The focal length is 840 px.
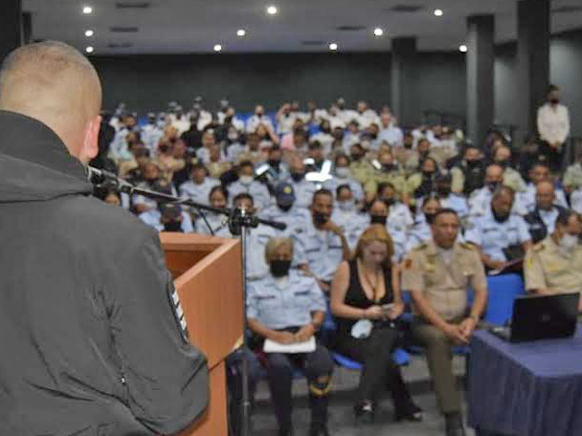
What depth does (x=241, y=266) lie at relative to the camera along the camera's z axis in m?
2.78

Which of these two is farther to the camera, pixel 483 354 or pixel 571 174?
pixel 571 174

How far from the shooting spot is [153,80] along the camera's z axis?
76.0 ft

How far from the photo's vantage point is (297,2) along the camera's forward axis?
12.8 meters

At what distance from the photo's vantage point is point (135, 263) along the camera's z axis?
1233 millimetres

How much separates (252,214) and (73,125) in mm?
1614

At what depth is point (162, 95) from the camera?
23207 millimetres

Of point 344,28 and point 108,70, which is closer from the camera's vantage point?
point 344,28

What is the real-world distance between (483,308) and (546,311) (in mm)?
1159

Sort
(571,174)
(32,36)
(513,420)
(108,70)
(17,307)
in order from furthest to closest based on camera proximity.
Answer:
(108,70)
(32,36)
(571,174)
(513,420)
(17,307)

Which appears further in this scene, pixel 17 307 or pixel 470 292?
pixel 470 292

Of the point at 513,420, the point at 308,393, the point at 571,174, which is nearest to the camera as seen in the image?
the point at 513,420

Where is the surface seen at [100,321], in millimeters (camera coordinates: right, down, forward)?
(-280, 152, 1241)

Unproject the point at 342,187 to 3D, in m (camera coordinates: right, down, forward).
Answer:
(0.51, -0.30, 8.40)

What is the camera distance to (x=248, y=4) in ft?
42.1

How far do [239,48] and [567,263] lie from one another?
16703 millimetres

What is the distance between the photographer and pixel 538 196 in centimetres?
788

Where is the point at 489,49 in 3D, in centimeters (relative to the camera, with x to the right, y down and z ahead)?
(346, -294, 1469)

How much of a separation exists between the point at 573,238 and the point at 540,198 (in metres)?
2.07

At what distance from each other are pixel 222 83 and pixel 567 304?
64.1 ft

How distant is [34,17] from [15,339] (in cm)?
1407

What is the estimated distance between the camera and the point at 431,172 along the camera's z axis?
10609 mm

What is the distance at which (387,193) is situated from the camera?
319 inches
